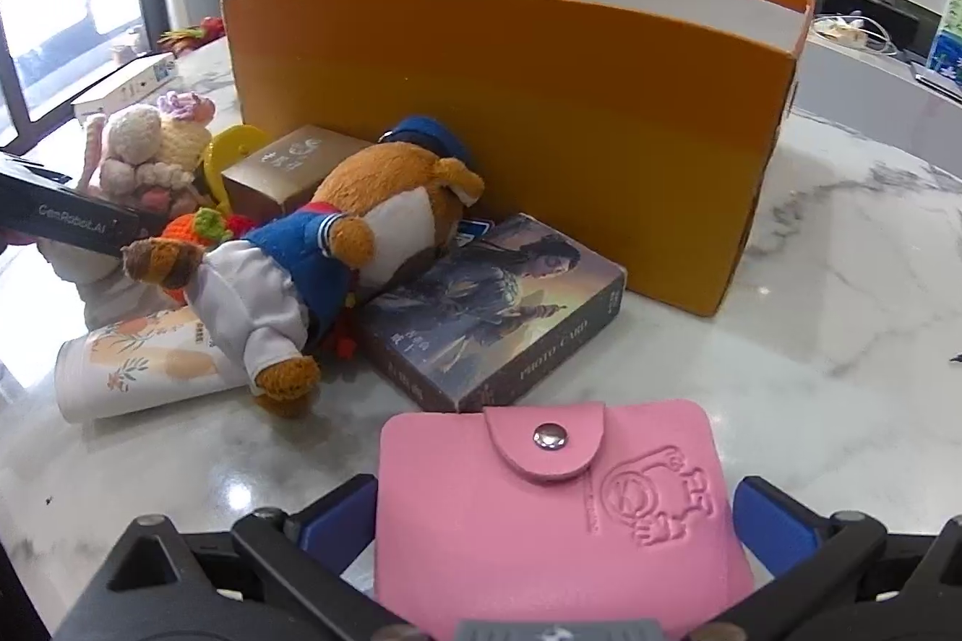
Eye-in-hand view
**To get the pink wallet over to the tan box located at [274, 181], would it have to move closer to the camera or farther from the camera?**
Farther

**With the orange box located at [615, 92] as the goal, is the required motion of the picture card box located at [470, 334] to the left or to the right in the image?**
Right

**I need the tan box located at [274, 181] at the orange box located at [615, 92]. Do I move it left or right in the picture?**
Right

